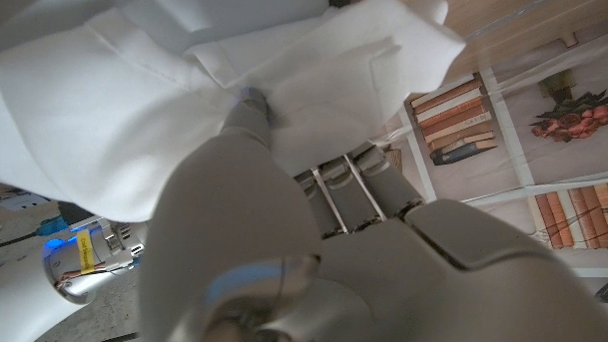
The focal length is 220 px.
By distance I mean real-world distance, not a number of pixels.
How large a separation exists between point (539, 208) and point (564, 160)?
0.09 m

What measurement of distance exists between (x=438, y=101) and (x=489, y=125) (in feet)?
0.36

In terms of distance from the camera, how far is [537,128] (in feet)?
1.40

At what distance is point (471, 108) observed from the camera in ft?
1.59

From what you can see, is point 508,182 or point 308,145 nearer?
point 308,145

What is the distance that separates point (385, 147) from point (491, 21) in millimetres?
372

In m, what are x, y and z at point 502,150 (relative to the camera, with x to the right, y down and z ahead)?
(0.407, -0.039, 0.462)

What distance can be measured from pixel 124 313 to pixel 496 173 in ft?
3.48

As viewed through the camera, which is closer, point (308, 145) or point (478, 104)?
point (308, 145)

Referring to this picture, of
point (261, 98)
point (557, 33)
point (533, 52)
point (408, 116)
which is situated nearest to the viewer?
point (261, 98)

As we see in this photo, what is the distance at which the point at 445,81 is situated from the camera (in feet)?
1.57

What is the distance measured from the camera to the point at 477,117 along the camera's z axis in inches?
18.91

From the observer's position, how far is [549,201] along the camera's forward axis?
429mm

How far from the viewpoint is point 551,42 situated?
0.41 metres

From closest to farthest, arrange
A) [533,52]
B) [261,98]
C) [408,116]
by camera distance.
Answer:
[261,98]
[533,52]
[408,116]

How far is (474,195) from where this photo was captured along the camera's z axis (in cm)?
50.1

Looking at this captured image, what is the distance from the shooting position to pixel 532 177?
0.44 meters

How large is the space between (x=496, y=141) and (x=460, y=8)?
382 mm

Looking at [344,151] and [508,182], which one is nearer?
[344,151]

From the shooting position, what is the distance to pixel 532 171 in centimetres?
43.8

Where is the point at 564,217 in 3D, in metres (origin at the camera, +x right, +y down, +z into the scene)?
(0.487, 0.081, 0.420)

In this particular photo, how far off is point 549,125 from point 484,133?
3.63 inches

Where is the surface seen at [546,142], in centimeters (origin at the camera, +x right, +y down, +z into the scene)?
(45.3, -4.9, 42.3)
